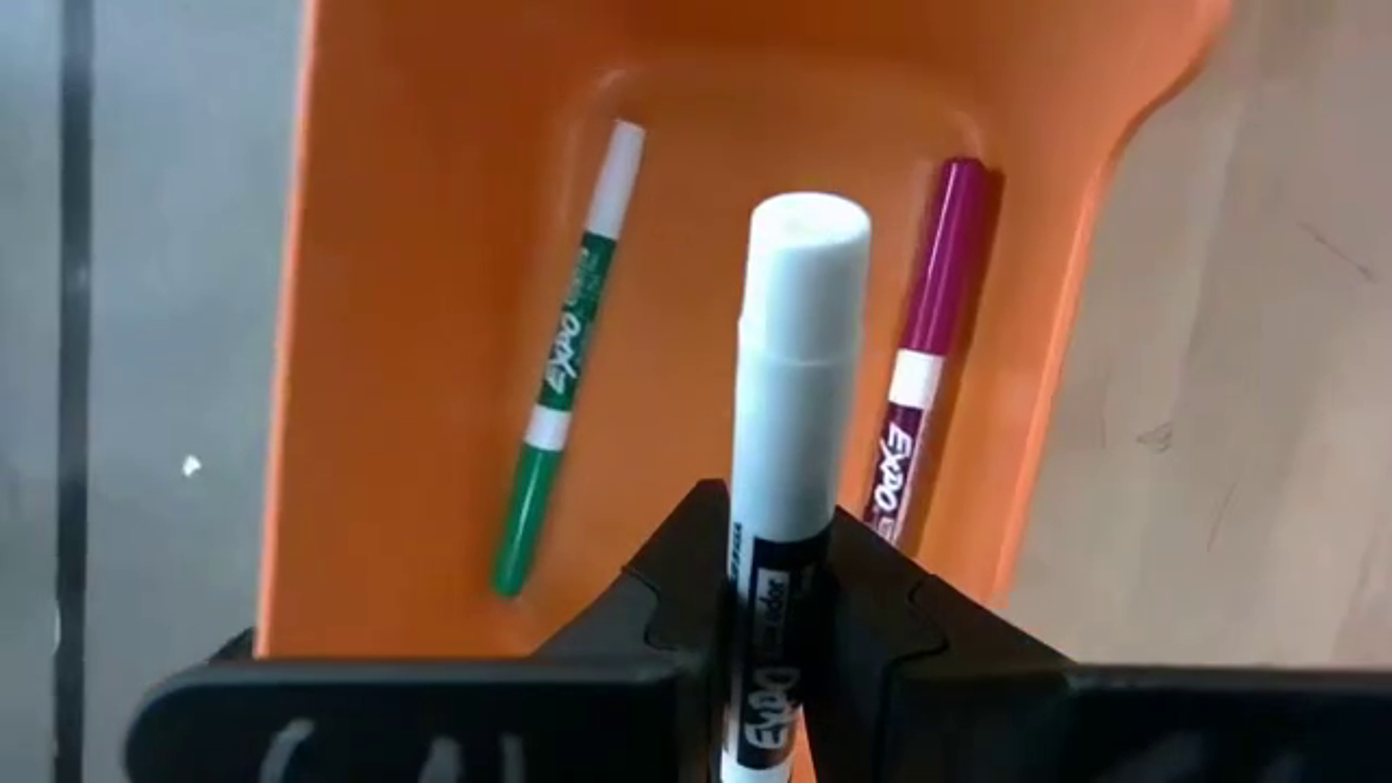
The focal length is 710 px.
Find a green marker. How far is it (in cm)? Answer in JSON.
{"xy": [562, 392], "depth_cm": 18.9}
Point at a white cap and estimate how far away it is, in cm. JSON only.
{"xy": [799, 351], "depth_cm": 6.3}
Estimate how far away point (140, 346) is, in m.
1.307
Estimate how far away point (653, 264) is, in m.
0.187
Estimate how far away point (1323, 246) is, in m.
0.157
